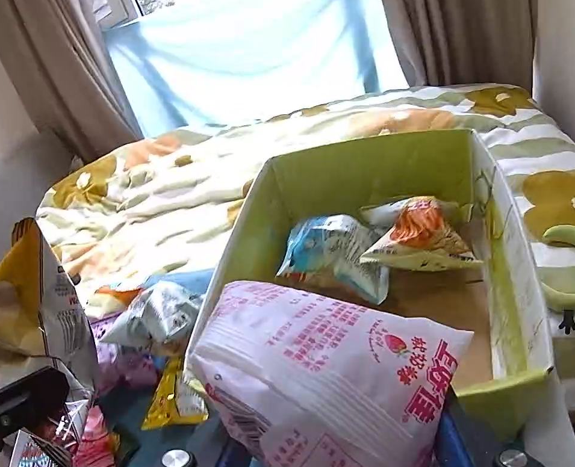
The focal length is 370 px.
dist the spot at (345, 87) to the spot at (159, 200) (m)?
They're about 0.875 meters apart.
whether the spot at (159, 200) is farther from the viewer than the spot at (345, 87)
Nope.
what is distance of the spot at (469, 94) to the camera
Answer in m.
Its depth is about 1.046 meters.
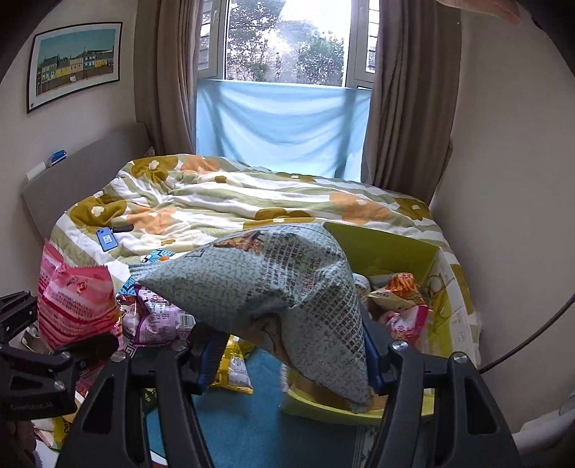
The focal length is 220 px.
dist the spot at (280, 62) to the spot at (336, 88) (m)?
They're about 0.407 meters apart.
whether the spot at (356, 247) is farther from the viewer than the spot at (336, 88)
Nope.
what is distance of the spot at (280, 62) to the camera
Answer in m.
Its depth is about 1.069 meters.
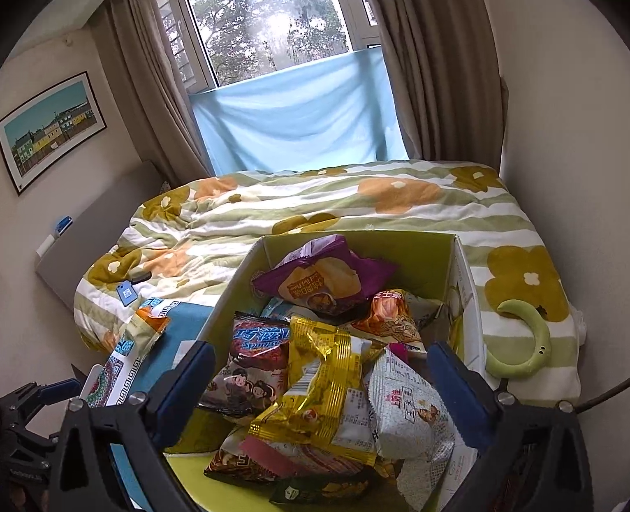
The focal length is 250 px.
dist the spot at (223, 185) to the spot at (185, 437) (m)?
They're about 1.250 meters apart.
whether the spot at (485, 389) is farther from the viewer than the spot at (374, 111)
Nope.
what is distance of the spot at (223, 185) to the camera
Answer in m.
Its depth is about 1.238 meters.
